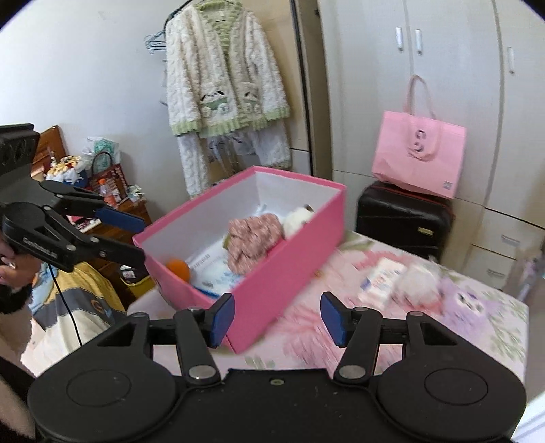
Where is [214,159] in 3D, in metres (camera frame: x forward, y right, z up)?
(1.552, -0.396, 0.530)

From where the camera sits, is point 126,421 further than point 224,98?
No

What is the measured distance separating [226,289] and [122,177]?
1.23 metres

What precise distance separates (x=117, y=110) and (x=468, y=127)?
1.70 metres

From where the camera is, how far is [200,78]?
2.760 feet

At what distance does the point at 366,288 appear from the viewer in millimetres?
339

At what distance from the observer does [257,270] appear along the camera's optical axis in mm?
266

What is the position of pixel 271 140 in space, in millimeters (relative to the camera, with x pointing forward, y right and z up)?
(1244, -22, 525)

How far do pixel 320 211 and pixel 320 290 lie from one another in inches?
4.61

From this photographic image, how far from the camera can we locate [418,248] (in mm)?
794

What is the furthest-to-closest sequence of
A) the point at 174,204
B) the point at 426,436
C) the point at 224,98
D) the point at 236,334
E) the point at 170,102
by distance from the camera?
the point at 174,204
the point at 224,98
the point at 170,102
the point at 236,334
the point at 426,436

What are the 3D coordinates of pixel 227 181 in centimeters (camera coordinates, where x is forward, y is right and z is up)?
(45.8, -9.1, 11.1)

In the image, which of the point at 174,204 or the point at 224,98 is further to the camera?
the point at 174,204

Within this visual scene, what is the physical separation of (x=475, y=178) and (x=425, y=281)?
746 mm

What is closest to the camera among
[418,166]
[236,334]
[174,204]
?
[236,334]

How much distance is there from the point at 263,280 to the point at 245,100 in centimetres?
98.5

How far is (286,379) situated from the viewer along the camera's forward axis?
0.182 ft

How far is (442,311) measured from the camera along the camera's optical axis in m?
0.28

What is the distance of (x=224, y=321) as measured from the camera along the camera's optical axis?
0.367ft

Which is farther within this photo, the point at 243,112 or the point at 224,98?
the point at 243,112

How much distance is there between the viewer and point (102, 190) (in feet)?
3.29

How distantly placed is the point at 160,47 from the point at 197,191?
0.86m

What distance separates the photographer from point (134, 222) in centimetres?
24.0
